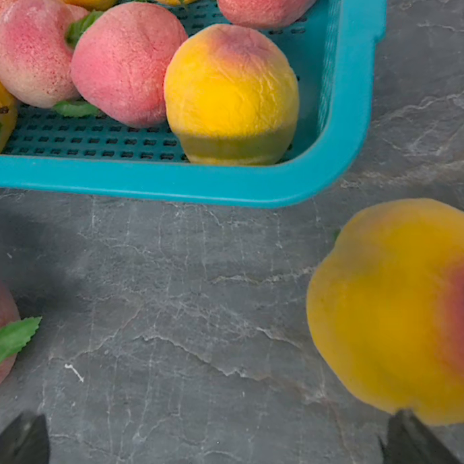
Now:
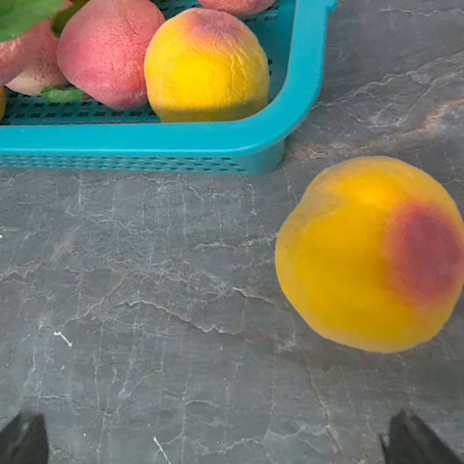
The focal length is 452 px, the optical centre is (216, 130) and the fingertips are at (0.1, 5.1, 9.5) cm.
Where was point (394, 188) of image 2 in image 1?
[447, 245]
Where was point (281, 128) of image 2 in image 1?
[321, 180]
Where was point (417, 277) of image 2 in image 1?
out of view
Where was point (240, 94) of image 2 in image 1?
[269, 121]
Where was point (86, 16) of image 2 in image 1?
[102, 29]
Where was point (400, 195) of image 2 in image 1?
[455, 254]
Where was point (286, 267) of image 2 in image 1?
[321, 323]
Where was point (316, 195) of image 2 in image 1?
[354, 243]
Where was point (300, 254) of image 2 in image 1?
[338, 312]
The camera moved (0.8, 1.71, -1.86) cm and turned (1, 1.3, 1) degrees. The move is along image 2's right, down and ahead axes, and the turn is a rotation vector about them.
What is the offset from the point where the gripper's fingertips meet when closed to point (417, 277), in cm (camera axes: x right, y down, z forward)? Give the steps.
Match in image 1: out of view, so can't triangulate
Depth by eye ≈ 16.5 cm
Right of the camera ≈ 7.3 cm
Down from the camera ≈ 5.0 cm
Offset = (right, down, depth) − fingertips = (7.3, 5.0, 16.5) − (0.1, 5.1, 9.5) = (7.2, -0.1, 7.0) cm
Is that point where the fingertips would close? no
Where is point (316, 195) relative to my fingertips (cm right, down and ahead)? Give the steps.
Match in image 1: (354, 243)
Lens distortion: small
Without the rotation = (354, 243) rotated by (-1, -1.3, -1) degrees = (345, 248)
Shift in y = 248 − 195 = 53 px
Pixels from centre = 248 − 130 = 118 px
Depth = (focal length × move down − pixels from centre × move ahead) / shift = (452 × 1.71 − 118 × (-1.86)) / 53 = (772.92 − (-219.48)) / 53 = 992.4 / 53 = 18.7 cm
Right of the camera ≈ 4.1 cm
Down from the camera ≈ 2.5 cm
Offset = (right, down, depth) − fingertips = (4.1, 2.5, 18.7) − (0.1, 5.1, 9.5) = (4.0, -2.6, 9.2) cm
Is that point where the fingertips would close? no
